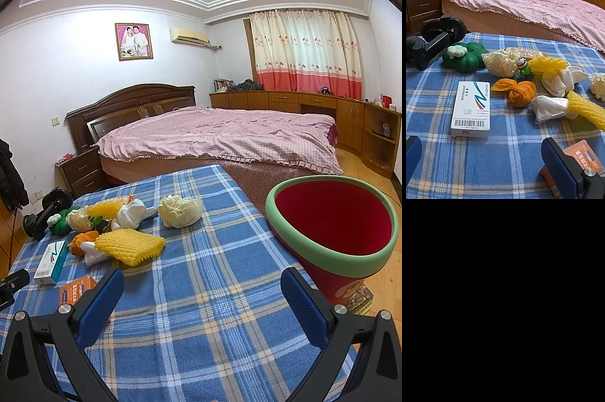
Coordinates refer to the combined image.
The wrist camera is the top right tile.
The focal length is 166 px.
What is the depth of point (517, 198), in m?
0.151
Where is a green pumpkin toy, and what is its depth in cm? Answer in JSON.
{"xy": [464, 57], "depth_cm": 30.2}
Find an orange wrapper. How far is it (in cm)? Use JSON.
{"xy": [517, 91], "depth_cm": 23.9}
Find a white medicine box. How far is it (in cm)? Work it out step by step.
Pixel: (471, 109)
Edge pixels: (453, 108), (490, 110)
Size in the image = √((490 - 453)² + (110 - 108)²) = 37 px
Actual size ≈ 5.0 cm
Distance = focal length · actual size / size in the image = 166 · 5.0 / 37 = 22.4 cm
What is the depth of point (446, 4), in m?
1.512
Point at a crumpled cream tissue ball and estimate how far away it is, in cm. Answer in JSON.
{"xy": [604, 86], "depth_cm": 23.8}
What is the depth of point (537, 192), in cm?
15.5
